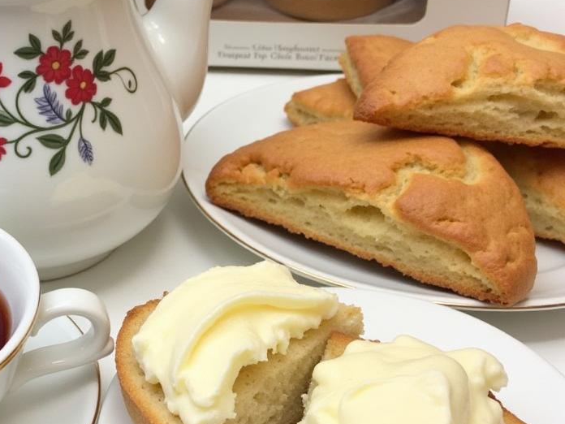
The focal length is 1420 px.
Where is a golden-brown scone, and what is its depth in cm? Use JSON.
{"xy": [389, 204], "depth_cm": 56.1}
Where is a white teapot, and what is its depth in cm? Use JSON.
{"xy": [19, 63], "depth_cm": 52.0}
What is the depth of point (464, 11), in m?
0.705
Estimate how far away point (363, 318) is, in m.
0.524
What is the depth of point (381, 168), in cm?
57.1
